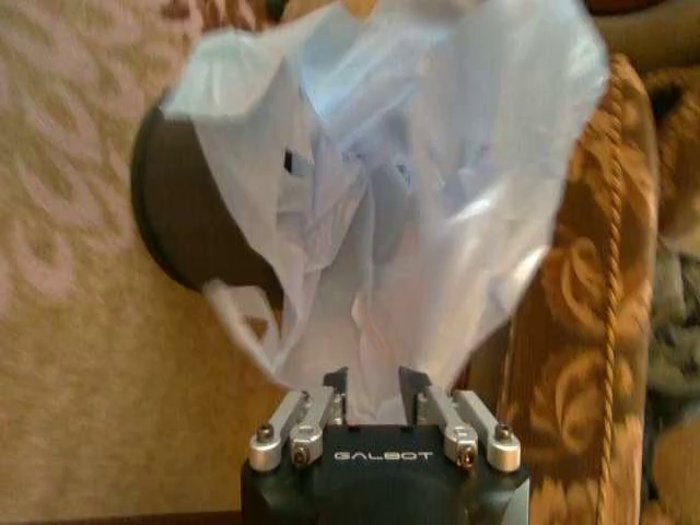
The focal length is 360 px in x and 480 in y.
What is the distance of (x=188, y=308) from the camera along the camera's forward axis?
1.644 feet

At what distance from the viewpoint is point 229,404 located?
55.7cm

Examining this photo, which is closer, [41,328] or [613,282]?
[41,328]

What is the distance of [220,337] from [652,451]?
45.75 inches

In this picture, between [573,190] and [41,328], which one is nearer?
[41,328]

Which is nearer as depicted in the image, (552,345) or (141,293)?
(141,293)

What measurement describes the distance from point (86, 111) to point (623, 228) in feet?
2.72

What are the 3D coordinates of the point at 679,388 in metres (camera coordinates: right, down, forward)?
(0.876, 0.240, 0.952)

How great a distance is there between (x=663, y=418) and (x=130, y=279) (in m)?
1.32

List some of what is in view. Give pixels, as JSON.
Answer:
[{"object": "black bin", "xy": [193, 224]}]

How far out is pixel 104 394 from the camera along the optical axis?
0.43 metres

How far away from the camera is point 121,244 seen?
432mm

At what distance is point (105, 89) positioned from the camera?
40.9 centimetres

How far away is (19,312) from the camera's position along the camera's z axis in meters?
0.37

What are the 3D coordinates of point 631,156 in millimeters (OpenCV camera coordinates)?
(521, -159, 663)

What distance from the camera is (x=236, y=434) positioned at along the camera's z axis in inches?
22.39

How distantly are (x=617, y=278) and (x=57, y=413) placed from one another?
0.84 metres

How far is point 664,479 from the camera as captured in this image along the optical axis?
996 millimetres
